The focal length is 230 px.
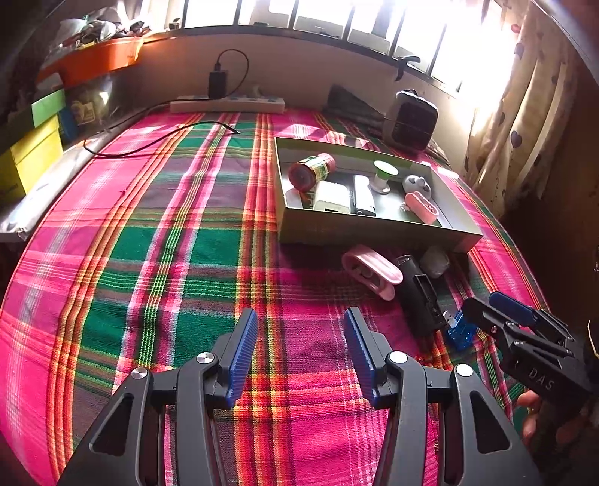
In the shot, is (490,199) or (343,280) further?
(490,199)

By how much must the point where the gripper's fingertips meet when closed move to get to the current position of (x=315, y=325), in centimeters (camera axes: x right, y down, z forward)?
(1.1, 1.2, 1.5)

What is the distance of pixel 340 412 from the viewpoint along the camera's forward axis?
11.0 cm

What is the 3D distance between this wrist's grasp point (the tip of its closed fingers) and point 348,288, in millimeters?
56

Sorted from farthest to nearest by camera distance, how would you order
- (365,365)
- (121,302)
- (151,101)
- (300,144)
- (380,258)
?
1. (151,101)
2. (300,144)
3. (380,258)
4. (121,302)
5. (365,365)

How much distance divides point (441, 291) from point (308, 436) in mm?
172

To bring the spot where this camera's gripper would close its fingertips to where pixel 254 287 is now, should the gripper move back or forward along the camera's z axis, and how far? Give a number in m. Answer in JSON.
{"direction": "forward", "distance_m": 0.026}

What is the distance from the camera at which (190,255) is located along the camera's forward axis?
16.2cm

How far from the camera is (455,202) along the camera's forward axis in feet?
0.85

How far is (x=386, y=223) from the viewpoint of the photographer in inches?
7.06

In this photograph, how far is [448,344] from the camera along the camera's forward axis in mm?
151

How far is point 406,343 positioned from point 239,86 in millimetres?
617

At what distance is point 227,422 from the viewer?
95 millimetres

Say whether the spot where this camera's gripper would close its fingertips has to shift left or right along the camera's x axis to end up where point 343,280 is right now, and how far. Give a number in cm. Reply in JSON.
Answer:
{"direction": "right", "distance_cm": 3.4}

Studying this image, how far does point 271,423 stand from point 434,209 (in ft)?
0.92

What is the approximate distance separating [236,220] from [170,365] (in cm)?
12.8

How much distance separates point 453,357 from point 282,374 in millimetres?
139

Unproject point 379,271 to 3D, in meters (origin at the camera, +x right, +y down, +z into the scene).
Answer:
(0.057, 0.012, 0.157)

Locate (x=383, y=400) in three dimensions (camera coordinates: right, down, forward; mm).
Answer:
(29, 50, 63)

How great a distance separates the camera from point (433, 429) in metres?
0.10

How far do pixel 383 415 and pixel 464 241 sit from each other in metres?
0.21

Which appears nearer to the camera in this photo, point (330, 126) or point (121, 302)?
point (121, 302)

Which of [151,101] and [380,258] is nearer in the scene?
[380,258]

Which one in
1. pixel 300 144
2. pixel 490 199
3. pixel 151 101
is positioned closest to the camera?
pixel 300 144

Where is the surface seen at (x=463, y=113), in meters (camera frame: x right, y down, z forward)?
(0.558, -0.478, 0.524)

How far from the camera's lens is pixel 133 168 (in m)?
0.22

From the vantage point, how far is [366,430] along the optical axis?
104 mm
